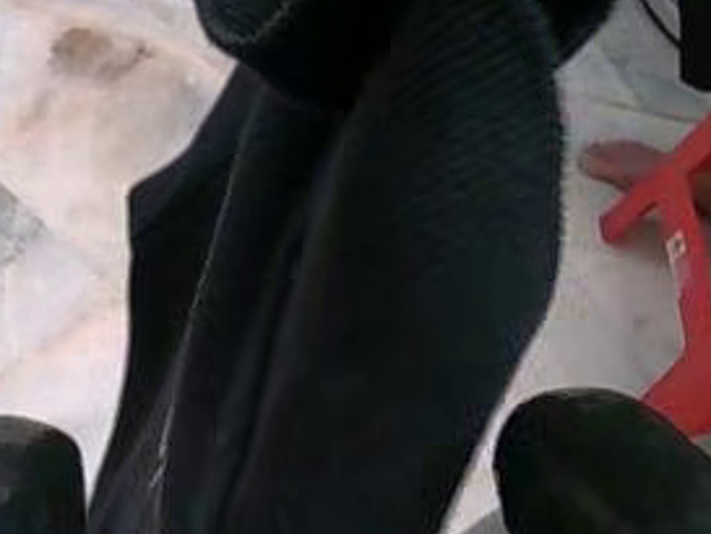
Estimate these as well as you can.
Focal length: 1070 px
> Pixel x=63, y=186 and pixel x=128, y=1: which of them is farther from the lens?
Pixel x=128, y=1.
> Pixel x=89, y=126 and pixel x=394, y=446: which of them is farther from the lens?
Pixel x=89, y=126.
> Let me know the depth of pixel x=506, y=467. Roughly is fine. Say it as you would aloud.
Nine centimetres.
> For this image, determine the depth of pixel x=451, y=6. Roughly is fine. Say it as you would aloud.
Eight centimetres.
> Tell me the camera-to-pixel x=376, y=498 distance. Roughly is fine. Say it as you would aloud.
Nine centimetres.
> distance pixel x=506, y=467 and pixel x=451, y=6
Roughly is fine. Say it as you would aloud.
Four centimetres.
